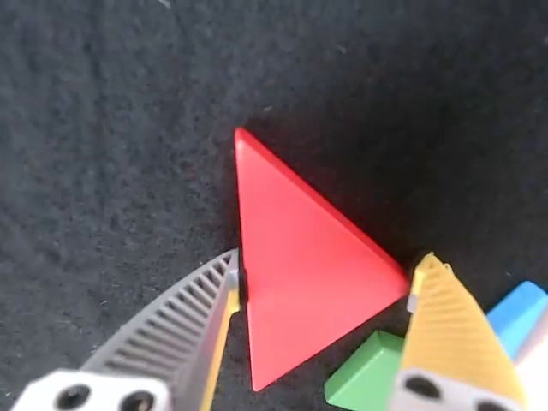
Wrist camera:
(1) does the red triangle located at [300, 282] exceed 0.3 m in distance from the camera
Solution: no
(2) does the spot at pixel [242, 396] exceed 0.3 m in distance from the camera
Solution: no
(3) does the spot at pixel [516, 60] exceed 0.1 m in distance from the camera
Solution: no
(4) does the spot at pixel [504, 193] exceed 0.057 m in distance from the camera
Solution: yes
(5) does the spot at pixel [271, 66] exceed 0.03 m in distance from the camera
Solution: yes
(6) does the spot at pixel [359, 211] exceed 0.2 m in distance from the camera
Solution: no
